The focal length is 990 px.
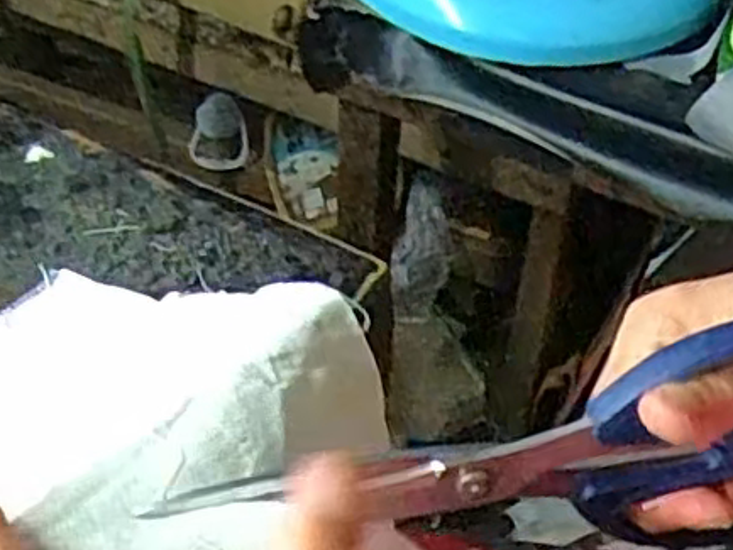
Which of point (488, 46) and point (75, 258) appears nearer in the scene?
point (75, 258)

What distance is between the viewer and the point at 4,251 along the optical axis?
0.437 metres

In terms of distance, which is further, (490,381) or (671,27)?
(490,381)

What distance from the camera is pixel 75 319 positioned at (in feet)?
1.332

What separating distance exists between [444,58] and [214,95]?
0.584 m

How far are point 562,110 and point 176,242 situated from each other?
1.078 ft

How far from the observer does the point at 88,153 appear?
478 millimetres

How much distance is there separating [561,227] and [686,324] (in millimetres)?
735

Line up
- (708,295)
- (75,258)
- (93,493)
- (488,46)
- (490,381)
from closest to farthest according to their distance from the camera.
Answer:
1. (93,493)
2. (708,295)
3. (75,258)
4. (488,46)
5. (490,381)

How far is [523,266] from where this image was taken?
1.086 metres

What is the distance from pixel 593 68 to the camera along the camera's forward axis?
0.675 metres

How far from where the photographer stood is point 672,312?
10.99 inches

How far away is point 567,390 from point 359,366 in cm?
86.1

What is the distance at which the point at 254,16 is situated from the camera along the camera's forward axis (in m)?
1.025

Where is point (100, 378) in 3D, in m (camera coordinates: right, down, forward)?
(-0.105, 0.041, 0.390)

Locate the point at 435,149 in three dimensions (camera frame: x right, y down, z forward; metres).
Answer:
(0.070, -0.124, 1.005)

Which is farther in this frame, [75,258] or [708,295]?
[75,258]

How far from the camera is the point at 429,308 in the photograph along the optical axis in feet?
3.766

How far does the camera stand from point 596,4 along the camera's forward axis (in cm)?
66.9

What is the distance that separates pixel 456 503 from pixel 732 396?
0.073m

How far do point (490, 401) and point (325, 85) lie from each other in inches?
22.16

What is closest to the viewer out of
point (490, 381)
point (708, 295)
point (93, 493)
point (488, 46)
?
point (93, 493)

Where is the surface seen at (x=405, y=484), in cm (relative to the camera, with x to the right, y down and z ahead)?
(1.0, 5.3, 24.9)
